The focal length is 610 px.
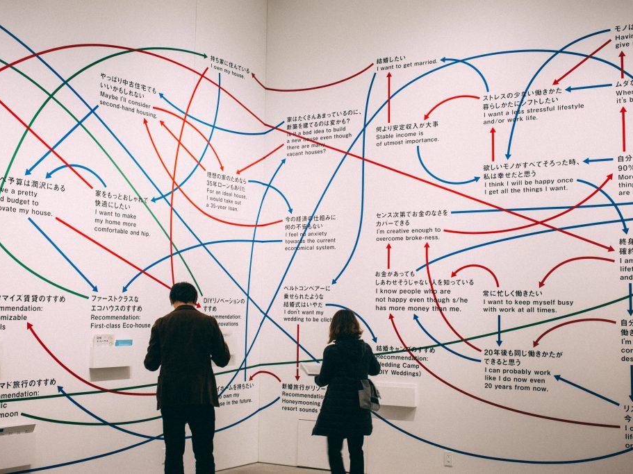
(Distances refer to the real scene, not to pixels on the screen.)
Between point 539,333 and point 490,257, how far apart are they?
0.68 metres

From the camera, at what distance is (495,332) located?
15.4 feet

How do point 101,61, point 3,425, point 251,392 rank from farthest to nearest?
point 251,392 → point 101,61 → point 3,425

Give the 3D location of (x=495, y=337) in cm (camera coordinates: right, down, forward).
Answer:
(137, 77, 470)

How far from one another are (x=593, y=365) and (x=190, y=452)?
315cm

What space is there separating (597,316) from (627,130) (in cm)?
136

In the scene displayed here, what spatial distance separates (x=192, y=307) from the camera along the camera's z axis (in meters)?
4.05

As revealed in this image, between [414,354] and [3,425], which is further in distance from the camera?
[414,354]

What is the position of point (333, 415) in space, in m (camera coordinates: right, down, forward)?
(0.11, 1.16, 4.00)

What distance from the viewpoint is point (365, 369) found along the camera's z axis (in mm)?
4038

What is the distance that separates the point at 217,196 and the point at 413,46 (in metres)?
2.12

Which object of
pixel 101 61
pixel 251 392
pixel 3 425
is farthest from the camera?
pixel 251 392

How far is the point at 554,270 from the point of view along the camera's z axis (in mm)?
4581

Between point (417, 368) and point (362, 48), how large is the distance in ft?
9.23

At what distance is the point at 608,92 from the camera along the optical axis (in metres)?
4.52

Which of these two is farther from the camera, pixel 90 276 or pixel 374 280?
pixel 374 280

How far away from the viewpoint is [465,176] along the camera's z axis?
4930 mm

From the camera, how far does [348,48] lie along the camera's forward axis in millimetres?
5527

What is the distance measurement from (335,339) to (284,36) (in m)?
3.16

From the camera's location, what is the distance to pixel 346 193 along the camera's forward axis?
17.7 ft

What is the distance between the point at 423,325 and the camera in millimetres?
4962

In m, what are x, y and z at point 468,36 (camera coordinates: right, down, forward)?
(1.25, -1.65, 5.03)

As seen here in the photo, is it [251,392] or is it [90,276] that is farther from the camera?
[251,392]
